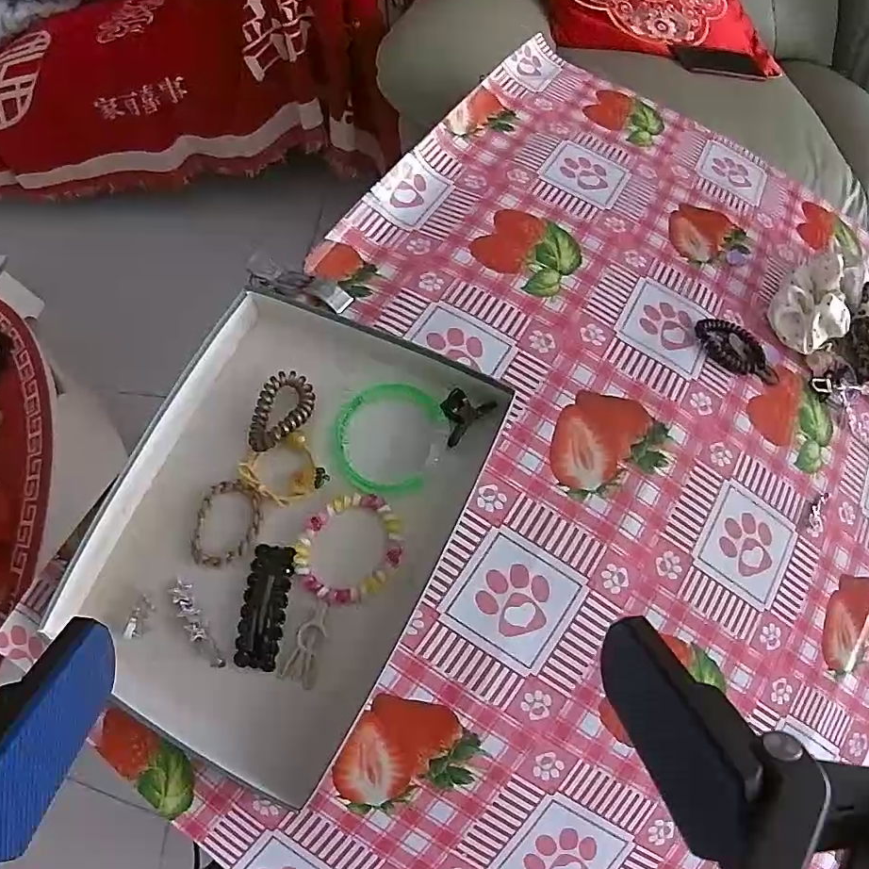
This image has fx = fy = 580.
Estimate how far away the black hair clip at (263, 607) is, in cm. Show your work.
Real size ≈ 8.0 cm
Edge pixels: (252, 669), (276, 546)
Size in pixels = √((276 − 252)² + (669 − 546)²) = 125 px
Depth = focal length × real size / size in pixels = 580 × 8.0 / 125 = 37.1 cm
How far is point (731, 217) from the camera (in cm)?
43.1
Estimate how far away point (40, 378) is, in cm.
69.9
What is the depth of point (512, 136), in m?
0.49
